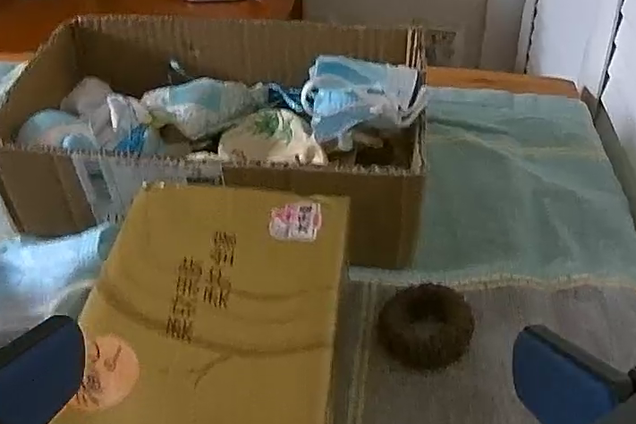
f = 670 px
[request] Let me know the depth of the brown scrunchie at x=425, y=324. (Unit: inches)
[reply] 11.7 inches
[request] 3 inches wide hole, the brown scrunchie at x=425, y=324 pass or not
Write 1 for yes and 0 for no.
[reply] 1
